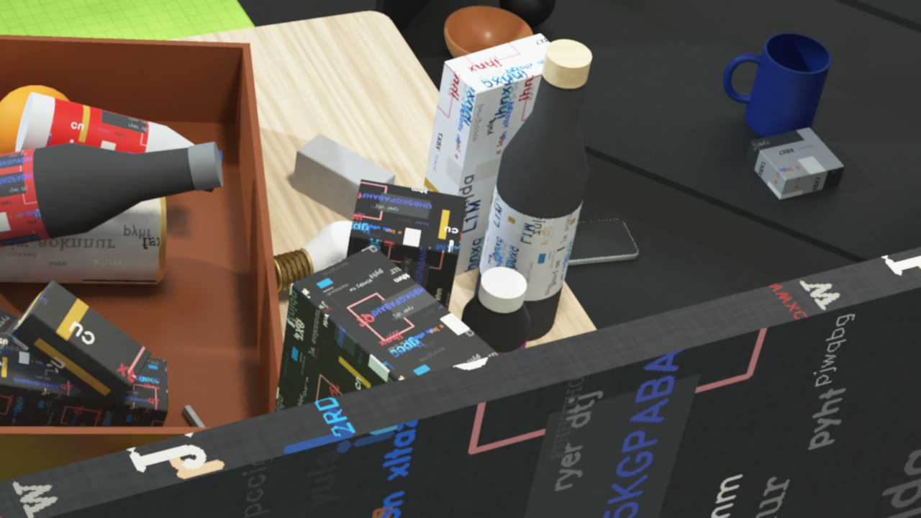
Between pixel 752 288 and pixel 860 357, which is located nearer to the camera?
pixel 860 357

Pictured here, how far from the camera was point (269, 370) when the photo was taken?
1.519m

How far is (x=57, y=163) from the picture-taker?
1505 mm

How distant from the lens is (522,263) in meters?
1.589

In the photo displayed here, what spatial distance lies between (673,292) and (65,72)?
4.382 feet

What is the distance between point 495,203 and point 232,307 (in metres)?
0.199

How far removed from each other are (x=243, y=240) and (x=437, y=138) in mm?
164

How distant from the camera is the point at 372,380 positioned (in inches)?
50.56

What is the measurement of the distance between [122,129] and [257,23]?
1662mm

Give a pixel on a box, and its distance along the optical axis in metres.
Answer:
(80, 344), 1.433 metres

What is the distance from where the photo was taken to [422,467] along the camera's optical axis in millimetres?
839

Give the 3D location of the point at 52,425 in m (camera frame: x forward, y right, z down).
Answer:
(1.469, -0.257, 0.105)

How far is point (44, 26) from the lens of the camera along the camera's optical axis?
72.24 inches

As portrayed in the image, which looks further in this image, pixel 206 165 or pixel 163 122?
pixel 163 122

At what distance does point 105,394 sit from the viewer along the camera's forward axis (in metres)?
1.453

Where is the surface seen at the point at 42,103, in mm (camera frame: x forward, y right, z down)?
(1572, -282, -105)

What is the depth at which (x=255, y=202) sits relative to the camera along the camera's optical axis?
162.2cm

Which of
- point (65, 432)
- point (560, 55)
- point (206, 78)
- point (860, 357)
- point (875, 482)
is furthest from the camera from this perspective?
point (206, 78)

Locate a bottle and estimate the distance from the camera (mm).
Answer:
(92, 185), 1504 mm
